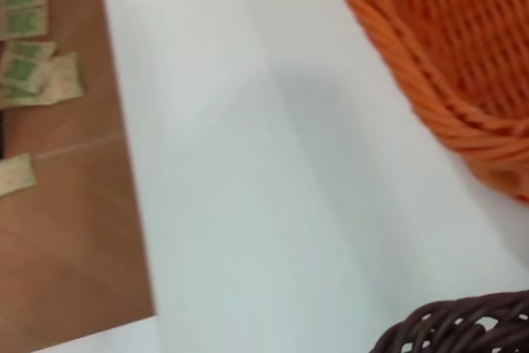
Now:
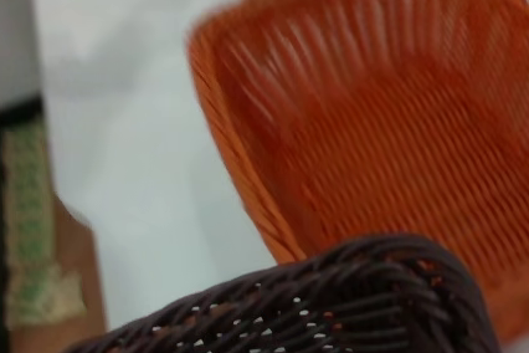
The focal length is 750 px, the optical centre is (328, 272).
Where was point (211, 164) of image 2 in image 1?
out of view
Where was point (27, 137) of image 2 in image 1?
out of view
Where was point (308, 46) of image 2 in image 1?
out of view
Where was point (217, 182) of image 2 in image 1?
out of view
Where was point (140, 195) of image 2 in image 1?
out of view
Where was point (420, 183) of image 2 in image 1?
out of view
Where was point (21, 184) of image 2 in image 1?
out of view
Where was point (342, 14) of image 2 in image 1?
out of view
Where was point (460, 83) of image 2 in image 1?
out of view
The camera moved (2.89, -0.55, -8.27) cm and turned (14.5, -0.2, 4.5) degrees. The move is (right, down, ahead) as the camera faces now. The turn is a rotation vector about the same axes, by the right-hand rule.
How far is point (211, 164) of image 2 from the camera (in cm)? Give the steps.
Same point in image 1: out of view, so can't triangulate
Estimated depth ≈ 54.2 cm
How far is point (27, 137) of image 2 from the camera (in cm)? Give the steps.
Same point in image 1: out of view, so can't triangulate
Estimated depth ≈ 187.4 cm
